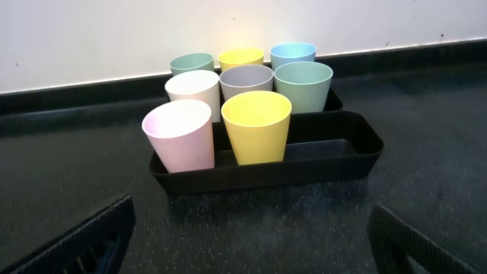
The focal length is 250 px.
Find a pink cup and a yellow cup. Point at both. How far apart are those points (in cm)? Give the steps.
Pink cup: at (176, 124), depth ≈ 28.9 cm
Yellow cup: at (256, 110), depth ≈ 29.9 cm
Difference across the image ≈ 9.5 cm
Depth difference = 29.9 − 28.9 = 1.0 cm
Straight-line distance = √(difference across the image² + depth difference²) = √(9.5² + 1.0²) = 9.6 cm
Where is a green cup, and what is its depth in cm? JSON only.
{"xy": [303, 77], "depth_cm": 36.9}
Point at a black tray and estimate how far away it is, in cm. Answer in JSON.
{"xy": [335, 144], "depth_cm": 33.3}
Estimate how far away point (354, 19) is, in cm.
43.7
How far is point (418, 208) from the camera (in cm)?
24.4
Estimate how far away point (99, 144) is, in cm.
40.0
